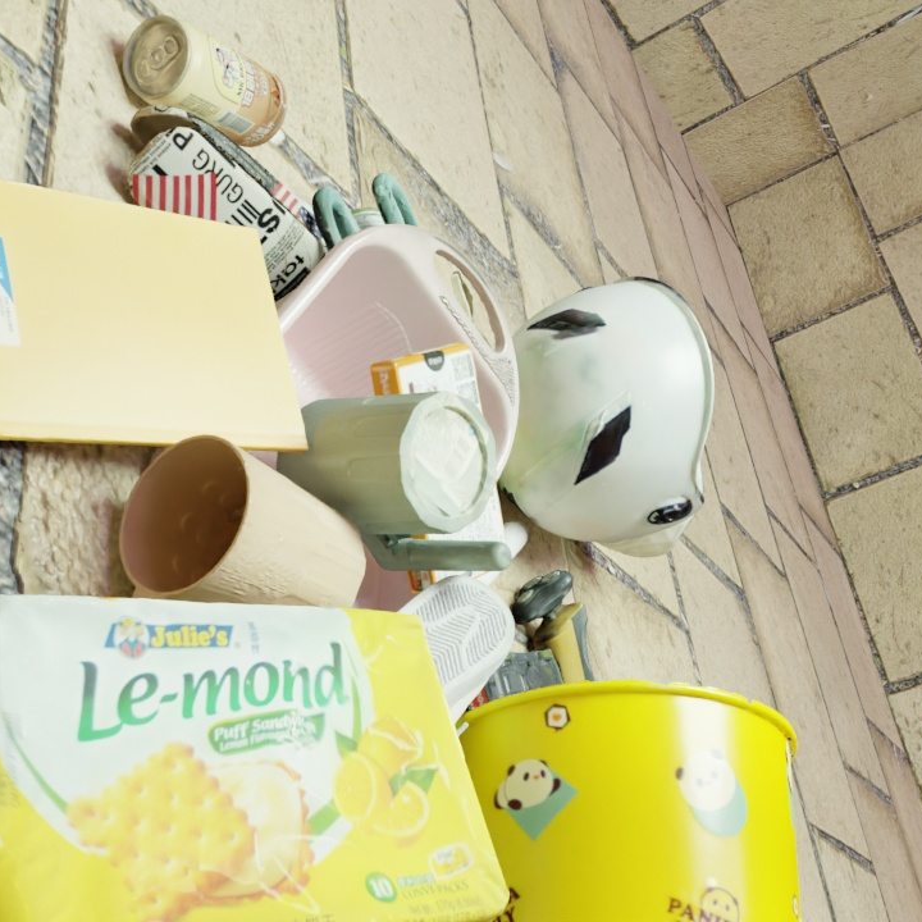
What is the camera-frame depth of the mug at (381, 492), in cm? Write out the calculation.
Edges: (278, 469), (495, 469)
Real span across the line of sight ≈ 12.7 cm
Span in pixels = 495 − 278 = 217 px
Focal length ≈ 1180 px
Depth = focal length × real span ÷ span in pixels = 1180 × 12.7 ÷ 217 = 69.1 cm
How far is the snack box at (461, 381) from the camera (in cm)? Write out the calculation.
Edges: (419, 352), (461, 574)
Real span across the line of sight ≈ 14.7 cm
Span in pixels = √((461 − 419)² + (574 − 352)²) = 226 px
Depth = focal length × real span ÷ span in pixels = 1180 × 14.7 ÷ 226 = 76.8 cm
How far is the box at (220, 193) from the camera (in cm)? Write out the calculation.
Edges: (131, 124), (323, 254)
Real span across the line of sight ≈ 15.4 cm
Span in pixels = √((323 − 131)² + (254 − 124)²) = 232 px
Depth = focal length × real span ÷ span in pixels = 1180 × 15.4 ÷ 232 = 78.3 cm
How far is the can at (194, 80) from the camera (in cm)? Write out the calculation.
Edges: (125, 45), (283, 120)
Real span across the line of sight ≈ 12.1 cm
Span in pixels = √((283 − 125)² + (120 − 45)²) = 175 px
Depth = focal length × real span ÷ span in pixels = 1180 × 12.1 ÷ 175 = 81.6 cm
